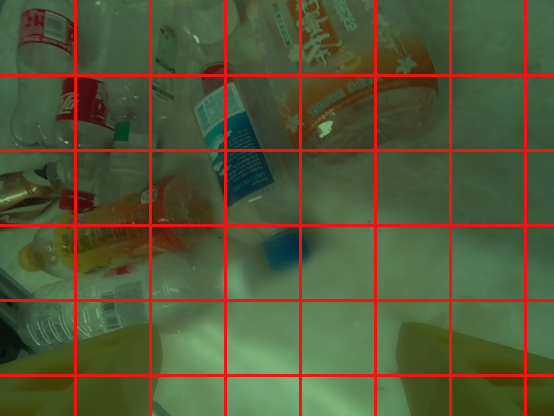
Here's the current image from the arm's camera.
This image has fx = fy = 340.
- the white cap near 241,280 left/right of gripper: left
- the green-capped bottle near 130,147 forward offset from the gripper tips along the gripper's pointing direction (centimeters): 24.2
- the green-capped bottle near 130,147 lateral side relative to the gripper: left
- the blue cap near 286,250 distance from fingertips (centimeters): 14.5
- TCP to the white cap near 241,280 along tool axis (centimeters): 12.6
